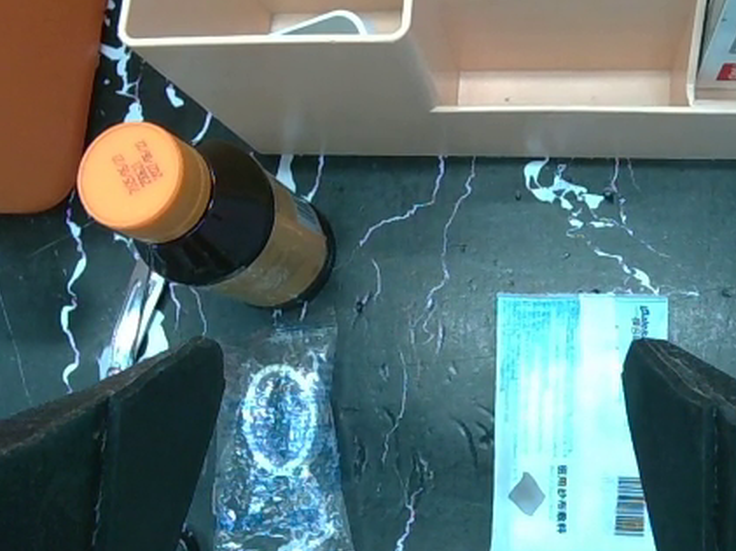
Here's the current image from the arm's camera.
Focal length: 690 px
Side to side, the width of the brown bottle near column 210, row 221 is about 0.043 meters.
